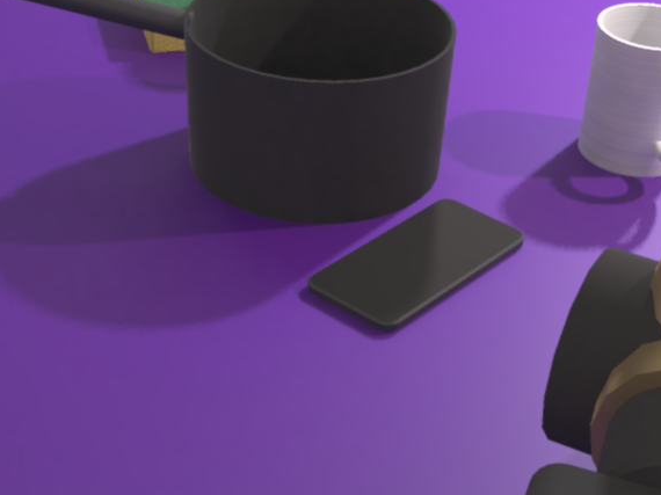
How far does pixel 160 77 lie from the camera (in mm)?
1227

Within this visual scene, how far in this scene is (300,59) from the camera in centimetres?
117.8

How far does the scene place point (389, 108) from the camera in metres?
1.001

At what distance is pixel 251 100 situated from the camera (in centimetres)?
99.6

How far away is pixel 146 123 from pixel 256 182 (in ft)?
0.544

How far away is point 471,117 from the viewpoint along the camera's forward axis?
1.191m

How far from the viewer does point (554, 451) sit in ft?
2.756

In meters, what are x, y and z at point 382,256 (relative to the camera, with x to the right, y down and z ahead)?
(0.036, 0.006, 0.993)

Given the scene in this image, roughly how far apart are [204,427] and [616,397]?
27.7 centimetres

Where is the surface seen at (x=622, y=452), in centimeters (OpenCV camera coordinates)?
(12.5, 8.8, 61.2)

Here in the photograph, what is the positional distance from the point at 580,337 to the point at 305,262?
33.2cm

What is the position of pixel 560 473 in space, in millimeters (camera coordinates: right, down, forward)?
(96, 95, 597)

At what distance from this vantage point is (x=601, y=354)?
0.693 meters

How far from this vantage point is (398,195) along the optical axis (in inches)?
41.41

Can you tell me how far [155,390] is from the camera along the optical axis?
873 mm
